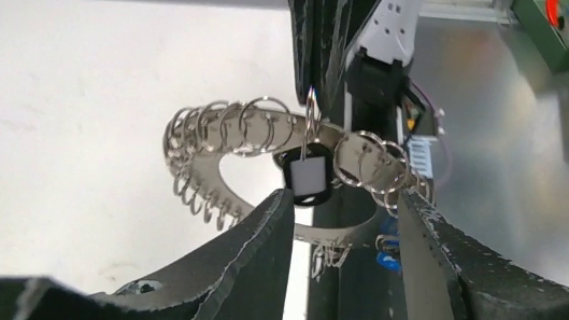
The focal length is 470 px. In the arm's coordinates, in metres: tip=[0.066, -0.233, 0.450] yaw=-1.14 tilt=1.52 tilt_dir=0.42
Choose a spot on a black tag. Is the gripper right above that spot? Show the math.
Black tag: at (304, 177)
Spot straight below the gripper: below the picture
Offset right in the picture ≈ -0.015 m
Offset up in the picture ≈ 0.027 m
Picture right, in the arm's axes = (cos(yaw), sin(yaw)) = (cos(-1.14), sin(-1.14)) = (0.418, -0.909)
Picture up, in the arm's axes = (-sin(yaw), cos(yaw)) = (0.909, 0.418)
Move = offset right × picture right + offset up × picture up = -0.015 × (0.418, -0.909) + 0.027 × (0.909, 0.418) = (0.018, 0.025) m
Target = tip + move = (0.066, -0.233) + (0.018, 0.025) = (0.084, -0.208) m
Distance to move = √(0.018² + 0.025²) = 0.031 m
Lined up (within 0.02 m)? 0.031 ≥ 0.02, so no
